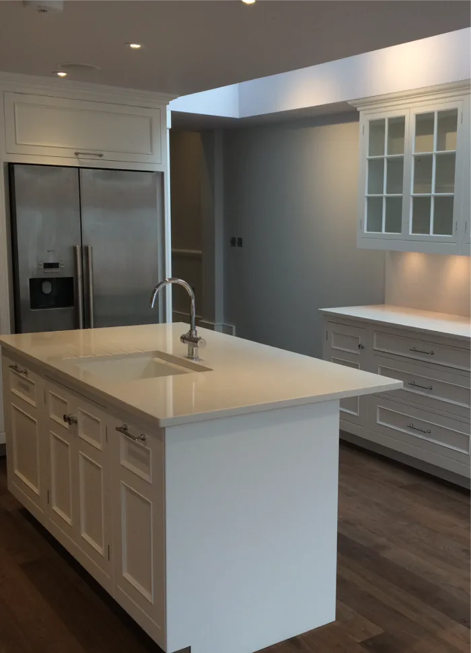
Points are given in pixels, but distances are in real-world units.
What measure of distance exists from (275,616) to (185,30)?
2.35 m

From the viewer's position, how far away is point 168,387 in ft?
7.80

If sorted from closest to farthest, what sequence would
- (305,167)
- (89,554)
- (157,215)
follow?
(89,554)
(157,215)
(305,167)

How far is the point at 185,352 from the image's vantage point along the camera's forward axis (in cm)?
303

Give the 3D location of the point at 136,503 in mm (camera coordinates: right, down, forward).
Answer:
(-319, 569, 2229)

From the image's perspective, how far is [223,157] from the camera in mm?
6691

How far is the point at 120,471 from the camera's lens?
2299 mm

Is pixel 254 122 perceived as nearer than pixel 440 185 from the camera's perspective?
No

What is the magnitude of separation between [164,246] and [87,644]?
114 inches

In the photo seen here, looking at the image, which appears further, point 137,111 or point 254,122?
point 254,122

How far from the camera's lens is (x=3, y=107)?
13.2 feet

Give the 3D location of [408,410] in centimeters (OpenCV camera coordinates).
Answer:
(100, 49, 401)

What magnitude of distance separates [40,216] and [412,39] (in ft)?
7.71

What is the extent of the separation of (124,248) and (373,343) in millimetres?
1720

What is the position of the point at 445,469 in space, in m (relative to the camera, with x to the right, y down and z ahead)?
(1.17, 0.80, 3.86)

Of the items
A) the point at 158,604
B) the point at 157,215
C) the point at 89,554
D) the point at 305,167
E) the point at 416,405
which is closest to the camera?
the point at 158,604

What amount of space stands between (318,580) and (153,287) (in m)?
2.70

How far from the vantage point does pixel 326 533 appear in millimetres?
2428

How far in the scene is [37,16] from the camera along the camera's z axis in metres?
2.79

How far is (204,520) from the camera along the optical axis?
2143 millimetres

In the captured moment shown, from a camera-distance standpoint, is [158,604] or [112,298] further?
[112,298]

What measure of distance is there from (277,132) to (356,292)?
163 cm

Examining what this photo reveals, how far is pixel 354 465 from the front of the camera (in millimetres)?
4148
